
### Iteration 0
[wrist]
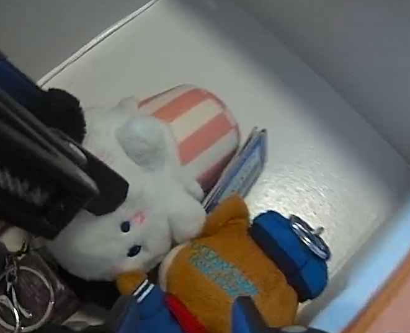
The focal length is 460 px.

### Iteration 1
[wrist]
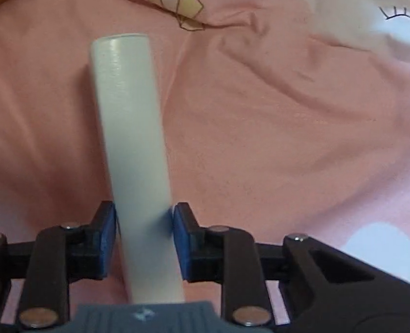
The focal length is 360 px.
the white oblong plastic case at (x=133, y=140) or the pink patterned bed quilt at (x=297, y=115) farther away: the pink patterned bed quilt
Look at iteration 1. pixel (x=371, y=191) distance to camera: 8.8 inches
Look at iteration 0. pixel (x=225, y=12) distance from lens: 12.1 inches
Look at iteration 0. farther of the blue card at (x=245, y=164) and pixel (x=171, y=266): the blue card at (x=245, y=164)
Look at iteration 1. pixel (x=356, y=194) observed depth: 8.9 inches
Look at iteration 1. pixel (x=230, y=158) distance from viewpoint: 9.0 inches
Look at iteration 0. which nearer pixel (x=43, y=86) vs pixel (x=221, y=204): pixel (x=221, y=204)
